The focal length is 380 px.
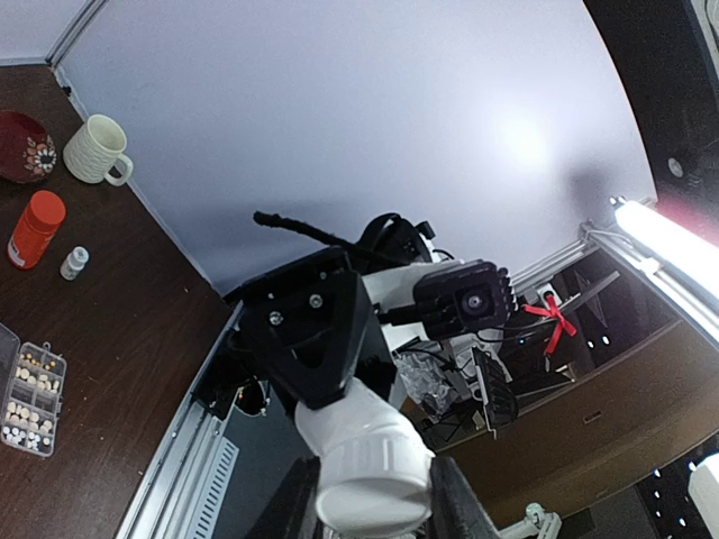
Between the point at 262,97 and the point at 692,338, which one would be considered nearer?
the point at 262,97

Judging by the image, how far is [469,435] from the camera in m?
3.140

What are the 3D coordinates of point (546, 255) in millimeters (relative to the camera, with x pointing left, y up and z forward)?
(-379, 55, 753)

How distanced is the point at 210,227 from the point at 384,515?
2.488 ft

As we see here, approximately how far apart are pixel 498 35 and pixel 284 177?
1.597 feet

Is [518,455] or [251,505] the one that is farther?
[518,455]

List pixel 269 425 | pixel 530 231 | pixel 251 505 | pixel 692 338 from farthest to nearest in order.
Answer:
pixel 692 338 → pixel 530 231 → pixel 269 425 → pixel 251 505

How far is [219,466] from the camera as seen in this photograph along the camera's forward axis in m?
0.512

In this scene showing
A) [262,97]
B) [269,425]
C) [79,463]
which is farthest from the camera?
[269,425]

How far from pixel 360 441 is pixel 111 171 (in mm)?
738

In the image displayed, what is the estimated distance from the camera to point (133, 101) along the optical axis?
0.617 metres

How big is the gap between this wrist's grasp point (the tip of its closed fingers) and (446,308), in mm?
122

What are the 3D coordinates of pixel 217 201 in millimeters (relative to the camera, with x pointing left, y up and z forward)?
(309, 161, 714)

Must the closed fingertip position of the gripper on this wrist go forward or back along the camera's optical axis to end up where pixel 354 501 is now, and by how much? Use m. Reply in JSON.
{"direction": "back", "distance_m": 0.017}

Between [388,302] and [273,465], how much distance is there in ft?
1.777

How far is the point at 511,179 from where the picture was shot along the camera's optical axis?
26.94 inches

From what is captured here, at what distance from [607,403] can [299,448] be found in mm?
2552

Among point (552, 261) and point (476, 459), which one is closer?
point (552, 261)

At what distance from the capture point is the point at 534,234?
733 millimetres

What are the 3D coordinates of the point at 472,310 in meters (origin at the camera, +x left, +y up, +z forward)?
(-0.056, -0.016, 0.200)

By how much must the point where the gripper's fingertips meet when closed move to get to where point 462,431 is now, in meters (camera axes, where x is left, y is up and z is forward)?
(-1.021, -1.617, 3.791)

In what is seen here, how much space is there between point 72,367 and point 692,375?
10.512ft

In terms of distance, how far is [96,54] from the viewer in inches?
22.20

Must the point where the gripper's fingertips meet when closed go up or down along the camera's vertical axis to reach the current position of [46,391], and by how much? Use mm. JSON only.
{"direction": "down", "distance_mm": 77}

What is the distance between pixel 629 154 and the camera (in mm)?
642

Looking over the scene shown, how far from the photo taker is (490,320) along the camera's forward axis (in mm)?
200

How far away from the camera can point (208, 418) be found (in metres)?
0.548
